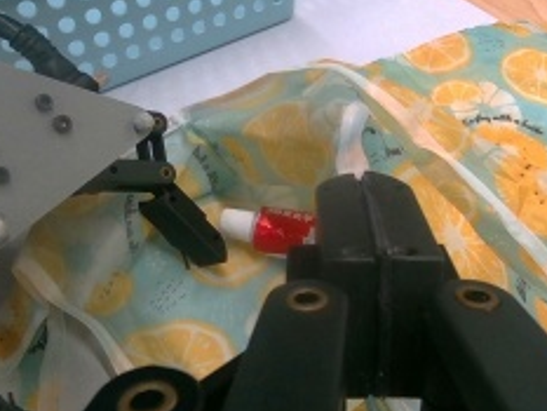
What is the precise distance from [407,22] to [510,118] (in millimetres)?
116

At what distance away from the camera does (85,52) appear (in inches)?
11.86

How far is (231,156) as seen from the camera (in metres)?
0.247

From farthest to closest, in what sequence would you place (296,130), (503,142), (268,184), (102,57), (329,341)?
1. (102,57)
2. (503,142)
3. (268,184)
4. (296,130)
5. (329,341)

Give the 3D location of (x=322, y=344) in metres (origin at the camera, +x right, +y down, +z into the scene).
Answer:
(0.006, 0.017, 0.062)

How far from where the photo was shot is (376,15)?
366mm

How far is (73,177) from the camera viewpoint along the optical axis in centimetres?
14.5

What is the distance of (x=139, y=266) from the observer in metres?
0.247

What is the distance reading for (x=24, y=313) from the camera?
0.752 ft

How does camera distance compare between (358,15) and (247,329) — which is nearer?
(247,329)

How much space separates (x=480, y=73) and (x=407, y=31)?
0.227 ft

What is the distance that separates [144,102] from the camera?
0.324 metres

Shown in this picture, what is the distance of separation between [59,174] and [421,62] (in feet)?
0.806

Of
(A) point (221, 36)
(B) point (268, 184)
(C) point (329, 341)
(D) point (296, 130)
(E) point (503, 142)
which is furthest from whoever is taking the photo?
(A) point (221, 36)

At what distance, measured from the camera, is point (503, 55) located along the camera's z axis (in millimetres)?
316

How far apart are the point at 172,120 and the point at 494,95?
191 millimetres

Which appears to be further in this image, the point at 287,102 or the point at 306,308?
the point at 287,102

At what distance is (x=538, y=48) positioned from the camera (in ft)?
1.046

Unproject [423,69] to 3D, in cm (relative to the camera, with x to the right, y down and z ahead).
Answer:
(9.5, -8.6, 31.3)

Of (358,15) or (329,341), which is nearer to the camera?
(329,341)

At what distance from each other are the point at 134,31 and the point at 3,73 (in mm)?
186

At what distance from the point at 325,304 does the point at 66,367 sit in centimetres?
18.5

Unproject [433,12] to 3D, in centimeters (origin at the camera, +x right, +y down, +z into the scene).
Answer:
(11.8, -14.2, 36.3)
